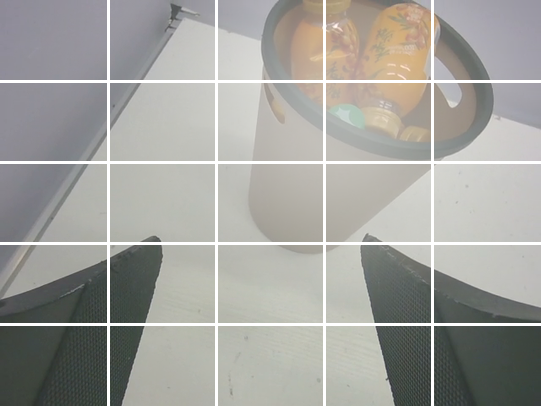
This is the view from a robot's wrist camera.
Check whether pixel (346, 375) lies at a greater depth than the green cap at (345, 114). yes
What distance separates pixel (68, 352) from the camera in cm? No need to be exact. Roughly 8 cm from the viewpoint.
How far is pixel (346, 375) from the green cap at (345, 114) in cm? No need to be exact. Best guess: 29 cm.
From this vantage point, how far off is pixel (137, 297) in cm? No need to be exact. The depth is 13 cm.
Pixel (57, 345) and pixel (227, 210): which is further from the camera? It would be pixel (227, 210).
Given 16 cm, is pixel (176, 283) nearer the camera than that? no
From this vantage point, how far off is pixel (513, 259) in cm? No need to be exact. Its depth is about 49 cm.
